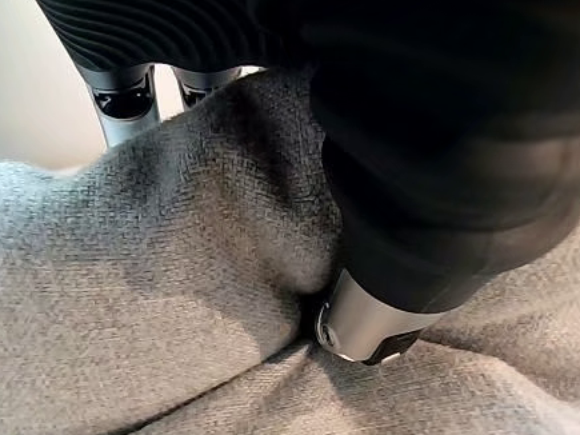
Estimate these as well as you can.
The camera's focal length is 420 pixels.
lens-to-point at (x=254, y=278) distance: 0.077 m.
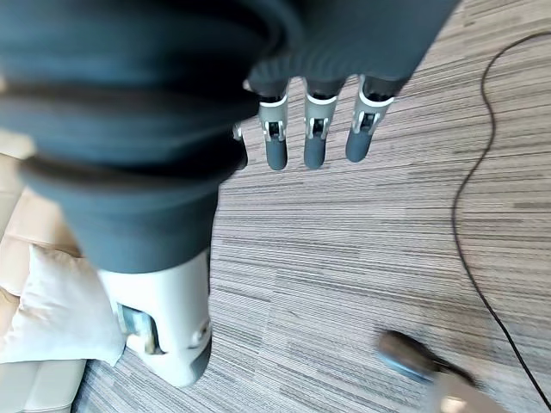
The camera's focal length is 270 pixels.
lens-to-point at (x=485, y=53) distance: 0.614 m.
